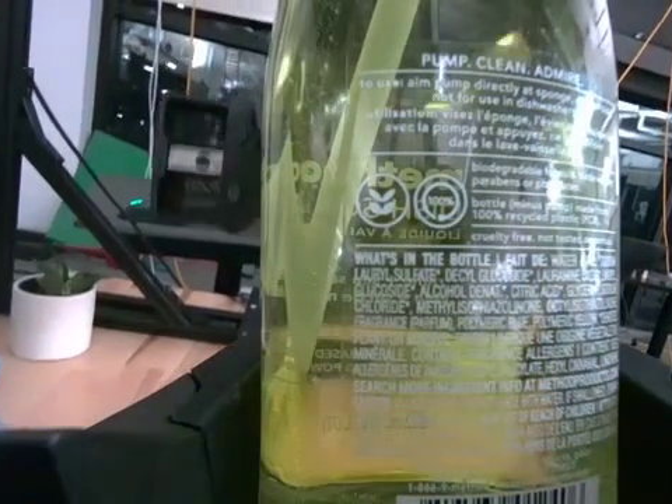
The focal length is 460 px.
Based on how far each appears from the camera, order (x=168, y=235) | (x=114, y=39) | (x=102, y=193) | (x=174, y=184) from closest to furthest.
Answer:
(x=174, y=184), (x=102, y=193), (x=168, y=235), (x=114, y=39)

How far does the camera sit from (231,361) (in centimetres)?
7.9

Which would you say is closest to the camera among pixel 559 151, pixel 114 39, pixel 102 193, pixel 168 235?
pixel 559 151

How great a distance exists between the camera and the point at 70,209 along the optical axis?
0.574 meters

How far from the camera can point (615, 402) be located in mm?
61

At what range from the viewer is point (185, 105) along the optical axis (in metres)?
0.233

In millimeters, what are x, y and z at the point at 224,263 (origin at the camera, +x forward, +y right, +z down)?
(995, -234, 25)

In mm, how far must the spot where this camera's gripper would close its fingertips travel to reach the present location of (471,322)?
58

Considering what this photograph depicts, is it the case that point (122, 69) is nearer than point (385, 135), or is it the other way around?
point (385, 135)

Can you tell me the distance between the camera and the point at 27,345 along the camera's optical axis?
50.8 cm

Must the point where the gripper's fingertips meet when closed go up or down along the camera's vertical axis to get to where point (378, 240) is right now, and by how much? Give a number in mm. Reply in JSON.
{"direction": "up", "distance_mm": 20}

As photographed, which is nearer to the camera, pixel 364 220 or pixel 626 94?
pixel 364 220

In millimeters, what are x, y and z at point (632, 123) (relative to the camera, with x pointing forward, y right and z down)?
(3367, 2368, -1027)

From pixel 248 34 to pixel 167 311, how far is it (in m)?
2.994

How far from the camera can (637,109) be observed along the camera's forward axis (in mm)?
3339

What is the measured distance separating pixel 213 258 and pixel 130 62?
281.4 cm

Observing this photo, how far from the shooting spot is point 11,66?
1.744 feet

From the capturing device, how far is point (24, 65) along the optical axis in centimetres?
53.7

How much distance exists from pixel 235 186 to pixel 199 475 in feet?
0.592

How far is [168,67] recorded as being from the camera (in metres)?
3.193

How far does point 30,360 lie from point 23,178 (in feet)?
0.715

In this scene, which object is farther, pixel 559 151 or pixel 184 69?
pixel 184 69

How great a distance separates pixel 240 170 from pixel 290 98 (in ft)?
0.548

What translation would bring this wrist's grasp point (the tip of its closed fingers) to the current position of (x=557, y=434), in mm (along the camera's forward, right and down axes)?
(-55, 5, 4)

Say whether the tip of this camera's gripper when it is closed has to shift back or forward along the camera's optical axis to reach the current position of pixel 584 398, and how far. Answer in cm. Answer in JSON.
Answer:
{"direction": "back", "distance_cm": 5.4}

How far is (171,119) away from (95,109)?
3543mm

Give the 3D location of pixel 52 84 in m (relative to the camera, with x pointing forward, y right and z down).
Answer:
(3.042, -1.792, -1.065)
